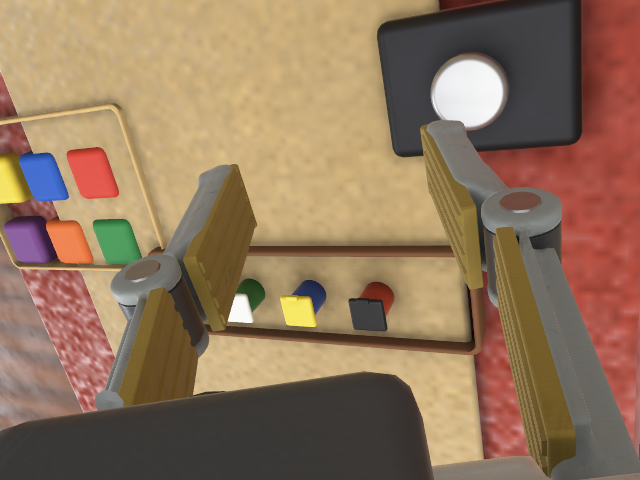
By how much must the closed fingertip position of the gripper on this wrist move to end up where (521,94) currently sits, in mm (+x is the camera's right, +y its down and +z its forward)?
(117, -76, 161)

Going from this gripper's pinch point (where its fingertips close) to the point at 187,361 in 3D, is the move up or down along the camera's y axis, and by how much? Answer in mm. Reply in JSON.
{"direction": "down", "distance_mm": 41}

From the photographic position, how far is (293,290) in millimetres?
482

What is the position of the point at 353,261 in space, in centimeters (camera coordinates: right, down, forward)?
(2.7, 1.7, 44.5)

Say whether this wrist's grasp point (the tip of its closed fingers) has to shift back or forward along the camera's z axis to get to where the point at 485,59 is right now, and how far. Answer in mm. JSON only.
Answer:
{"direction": "forward", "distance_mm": 136}

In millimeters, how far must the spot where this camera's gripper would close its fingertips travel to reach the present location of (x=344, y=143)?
239

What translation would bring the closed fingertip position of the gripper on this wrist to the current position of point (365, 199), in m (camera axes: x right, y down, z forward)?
(0.030, -0.019, 0.245)

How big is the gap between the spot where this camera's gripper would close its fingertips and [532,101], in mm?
214

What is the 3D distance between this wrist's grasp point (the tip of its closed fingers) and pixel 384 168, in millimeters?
235

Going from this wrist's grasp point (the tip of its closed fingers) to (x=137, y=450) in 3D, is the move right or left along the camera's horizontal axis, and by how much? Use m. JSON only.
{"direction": "left", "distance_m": 0.016}

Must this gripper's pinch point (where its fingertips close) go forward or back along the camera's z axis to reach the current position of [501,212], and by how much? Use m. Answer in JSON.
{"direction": "back", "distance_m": 0.051}

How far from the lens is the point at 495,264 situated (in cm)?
12.1

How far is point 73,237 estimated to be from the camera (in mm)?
556

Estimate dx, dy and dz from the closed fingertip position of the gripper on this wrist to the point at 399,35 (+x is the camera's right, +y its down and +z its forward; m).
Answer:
(0.045, -0.115, 0.174)

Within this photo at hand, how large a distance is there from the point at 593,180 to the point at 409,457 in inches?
14.87

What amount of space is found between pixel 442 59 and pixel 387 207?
115 millimetres

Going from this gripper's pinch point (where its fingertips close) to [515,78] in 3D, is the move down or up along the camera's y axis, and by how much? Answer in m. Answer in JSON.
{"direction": "up", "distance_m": 0.084}

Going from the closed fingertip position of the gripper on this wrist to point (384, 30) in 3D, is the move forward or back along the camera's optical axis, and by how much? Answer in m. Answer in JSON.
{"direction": "forward", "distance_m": 0.177}

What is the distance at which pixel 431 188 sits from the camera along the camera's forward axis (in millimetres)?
180

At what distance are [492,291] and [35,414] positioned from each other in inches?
34.41
